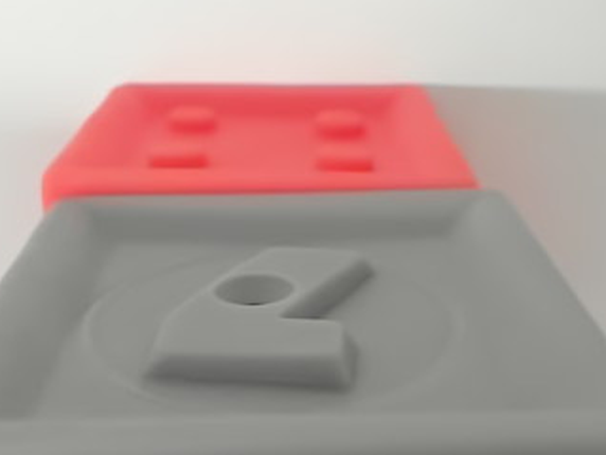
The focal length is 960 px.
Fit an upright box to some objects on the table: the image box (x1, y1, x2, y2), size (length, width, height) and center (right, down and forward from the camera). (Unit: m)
red plastic block: [44, 85, 477, 207]; [0.053, 0.005, 0.050]; [-0.006, -0.015, 0.143] m

